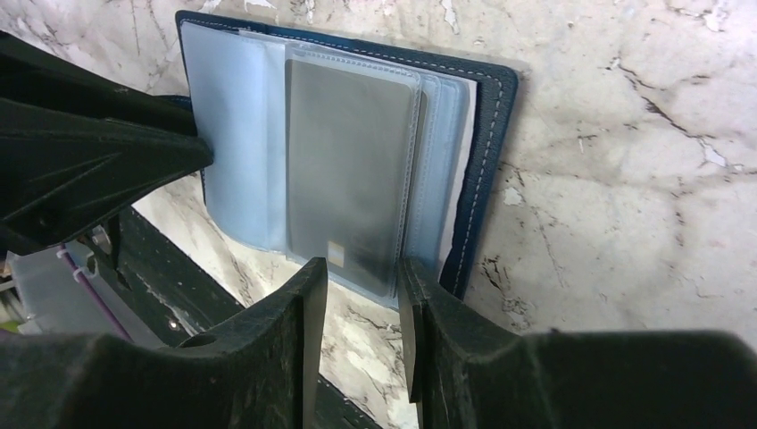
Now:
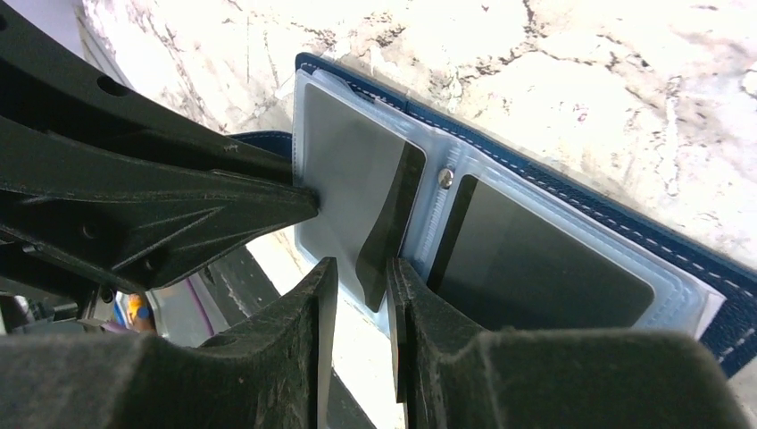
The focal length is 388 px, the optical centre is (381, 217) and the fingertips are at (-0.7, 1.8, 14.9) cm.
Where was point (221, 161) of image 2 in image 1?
[113, 108]
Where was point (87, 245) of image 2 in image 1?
out of view
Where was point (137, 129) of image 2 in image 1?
[24, 70]
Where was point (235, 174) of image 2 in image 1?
[128, 122]
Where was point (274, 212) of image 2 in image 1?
[170, 159]
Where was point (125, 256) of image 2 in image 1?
[18, 207]
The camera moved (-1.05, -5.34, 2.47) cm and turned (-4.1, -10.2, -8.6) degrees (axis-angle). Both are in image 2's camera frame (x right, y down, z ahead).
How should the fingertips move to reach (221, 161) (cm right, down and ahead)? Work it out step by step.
Match in image 1: (113, 108)
Lens distortion: small
With the camera's turn undone = (113, 108) rotated by (4.1, 10.2, 8.6) degrees = (219, 58)
Disparity in y = 58 - 161 = -103 px
Pixels from centre = 58 - 217 = -159 px
Depth = (focal length · move down - pixels from centre · move ahead) / disparity = (388 · (-5.34) - (-159) · 2.47) / (-103) = (-2071.92 - (-392.73)) / (-103) = -1679.19 / (-103) = 16.3 cm
Right of the camera = (x - centre x) · depth / focal length = (221 - 381) · 16.3 / 388 = -6.7 cm
Down from the camera = (y - centre y) · depth / focal length = (161 - 217) · 16.3 / 388 = -2.4 cm
From the fingertips = (right, down, depth) - fingertips = (-6.7, -2.4, 16.3) - (-0.7, 1.8, 14.9) = (-6.0, -4.2, 1.4) cm
Between the fingers? no
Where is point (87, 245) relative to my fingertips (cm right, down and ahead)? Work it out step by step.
Match in image 1: out of view, so can't triangulate
Depth by eye ≈ 13.7 cm
Right of the camera = (x - centre x) · depth / focal length = (87 - 381) · 13.7 / 388 = -10.4 cm
Down from the camera = (y - centre y) · depth / focal length = (245 - 217) · 13.7 / 388 = 1.0 cm
From the fingertips = (right, down, depth) - fingertips = (-10.4, 1.0, 13.7) - (-0.7, 1.8, 14.9) = (-9.7, -0.8, -1.2) cm
Between the fingers? no
